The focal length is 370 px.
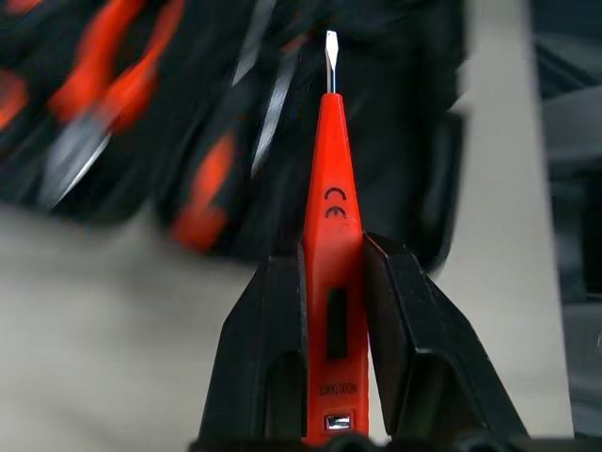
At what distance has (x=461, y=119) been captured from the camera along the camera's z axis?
18.9 centimetres

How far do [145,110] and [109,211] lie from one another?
54mm

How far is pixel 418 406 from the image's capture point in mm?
64

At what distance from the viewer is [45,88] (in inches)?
7.50

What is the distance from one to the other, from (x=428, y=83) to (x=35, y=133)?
0.691ft

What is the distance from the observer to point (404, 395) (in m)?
0.06

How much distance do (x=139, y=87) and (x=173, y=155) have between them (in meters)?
0.05

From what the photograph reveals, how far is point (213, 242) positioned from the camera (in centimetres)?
17.1

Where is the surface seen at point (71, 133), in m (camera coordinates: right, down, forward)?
(-0.113, -0.046, 0.181)

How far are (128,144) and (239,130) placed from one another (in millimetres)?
56

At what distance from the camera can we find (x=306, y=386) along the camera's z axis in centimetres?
6.0

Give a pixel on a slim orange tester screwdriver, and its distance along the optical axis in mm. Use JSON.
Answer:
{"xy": [330, 217], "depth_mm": 95}

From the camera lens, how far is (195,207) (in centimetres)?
16.5

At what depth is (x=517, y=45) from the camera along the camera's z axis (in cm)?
23.6

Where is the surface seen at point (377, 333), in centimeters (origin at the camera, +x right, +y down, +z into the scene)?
(1.6, 2.2, 7.6)
